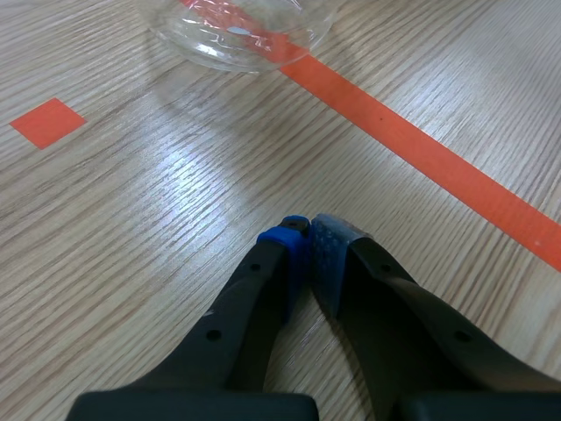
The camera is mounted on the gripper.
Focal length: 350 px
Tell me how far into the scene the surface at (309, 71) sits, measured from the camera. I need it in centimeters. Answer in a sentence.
Relative to the camera, the surface at (309, 71) sits at a depth of 17 centimeters.
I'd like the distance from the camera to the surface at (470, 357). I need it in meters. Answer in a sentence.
The distance from the camera to the surface at (470, 357) is 0.06 meters.
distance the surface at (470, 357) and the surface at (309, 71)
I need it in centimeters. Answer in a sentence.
The actual distance between the surface at (470, 357) and the surface at (309, 71) is close to 15 centimeters.
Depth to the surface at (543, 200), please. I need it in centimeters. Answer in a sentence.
In this image, the depth of the surface at (543, 200) is roughly 15 centimeters.
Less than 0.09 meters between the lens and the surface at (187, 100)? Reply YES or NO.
NO
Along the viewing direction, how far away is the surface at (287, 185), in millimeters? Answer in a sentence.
Looking through the camera, the surface at (287, 185) is about 141 millimeters away.
